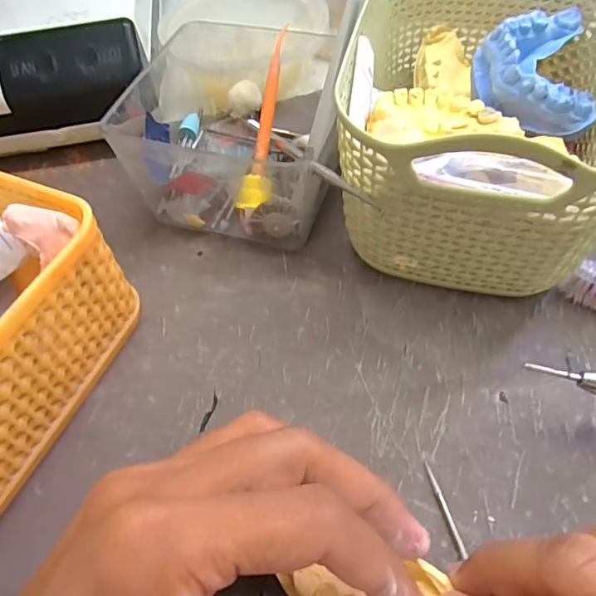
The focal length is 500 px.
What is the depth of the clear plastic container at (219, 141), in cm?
25.5
